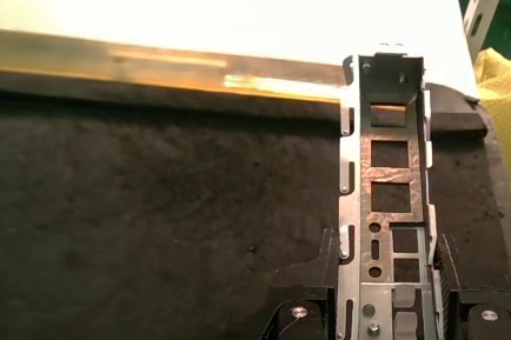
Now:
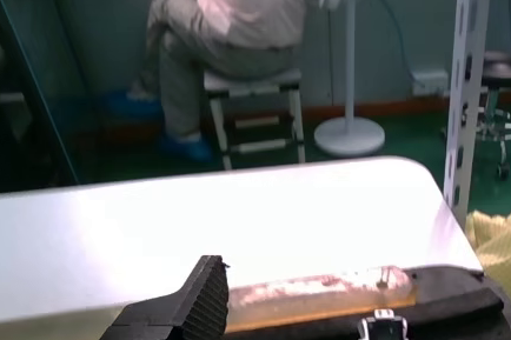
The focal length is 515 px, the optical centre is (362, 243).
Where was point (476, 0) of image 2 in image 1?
out of view
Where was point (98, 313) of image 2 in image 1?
[90, 47]
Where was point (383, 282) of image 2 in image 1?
hidden
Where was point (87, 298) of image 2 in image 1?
[85, 31]
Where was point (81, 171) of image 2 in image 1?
out of view
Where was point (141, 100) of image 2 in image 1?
out of view
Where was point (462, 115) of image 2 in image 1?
out of view
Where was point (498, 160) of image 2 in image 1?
out of view
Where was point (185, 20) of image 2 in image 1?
out of view
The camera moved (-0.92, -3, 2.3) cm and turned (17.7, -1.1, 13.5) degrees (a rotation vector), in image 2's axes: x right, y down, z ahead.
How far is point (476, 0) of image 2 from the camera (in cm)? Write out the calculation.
Match in image 1: out of view, so can't triangulate
Depth ~ 45.8 cm
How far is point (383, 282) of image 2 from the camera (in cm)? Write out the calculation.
Match in image 1: hidden, so can't triangulate
Depth ~ 42.2 cm
